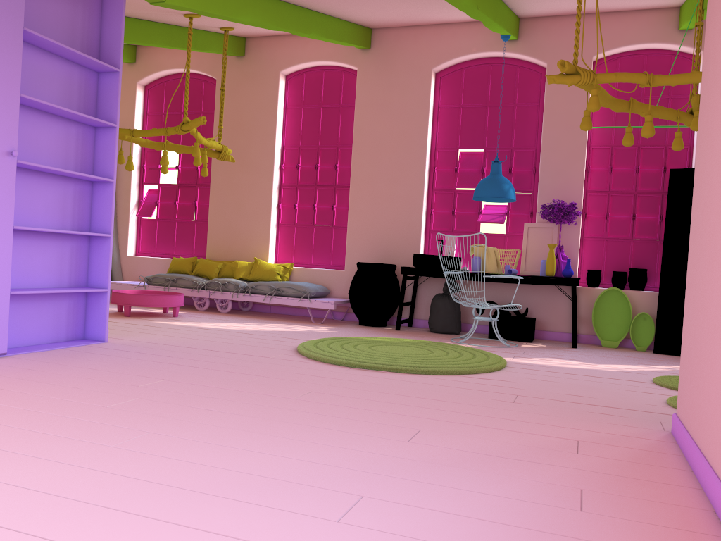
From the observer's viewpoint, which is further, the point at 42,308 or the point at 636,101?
the point at 636,101

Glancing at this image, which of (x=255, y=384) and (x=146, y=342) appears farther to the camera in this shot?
(x=146, y=342)

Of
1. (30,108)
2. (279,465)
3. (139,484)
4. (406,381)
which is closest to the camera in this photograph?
(139,484)

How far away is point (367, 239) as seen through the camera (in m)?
8.81

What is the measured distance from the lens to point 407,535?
6.32ft

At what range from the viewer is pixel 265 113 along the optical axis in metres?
9.36

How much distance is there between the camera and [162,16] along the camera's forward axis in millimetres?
7140

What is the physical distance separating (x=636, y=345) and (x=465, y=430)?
197 inches

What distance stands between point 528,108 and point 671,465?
6308 millimetres

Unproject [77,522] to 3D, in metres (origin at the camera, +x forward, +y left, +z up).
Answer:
(1.87, 0.85, -0.73)

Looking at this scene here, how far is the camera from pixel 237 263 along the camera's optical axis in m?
8.99

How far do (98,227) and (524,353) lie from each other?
427cm

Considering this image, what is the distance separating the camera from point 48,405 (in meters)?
3.20

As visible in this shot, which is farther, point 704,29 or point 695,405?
point 704,29

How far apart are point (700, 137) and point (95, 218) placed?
4626mm

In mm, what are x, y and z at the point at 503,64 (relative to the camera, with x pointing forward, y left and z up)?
(8383, -1914, 2862)

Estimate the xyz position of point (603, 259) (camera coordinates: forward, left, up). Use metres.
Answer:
(7.96, -3.10, 0.23)

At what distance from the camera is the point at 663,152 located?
25.3ft

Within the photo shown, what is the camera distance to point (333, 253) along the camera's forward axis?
923cm

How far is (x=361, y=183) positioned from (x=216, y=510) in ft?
23.4

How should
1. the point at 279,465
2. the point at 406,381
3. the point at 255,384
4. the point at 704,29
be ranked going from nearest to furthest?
the point at 279,465, the point at 255,384, the point at 406,381, the point at 704,29

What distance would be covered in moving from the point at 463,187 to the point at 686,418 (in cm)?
570

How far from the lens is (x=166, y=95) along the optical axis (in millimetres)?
10220
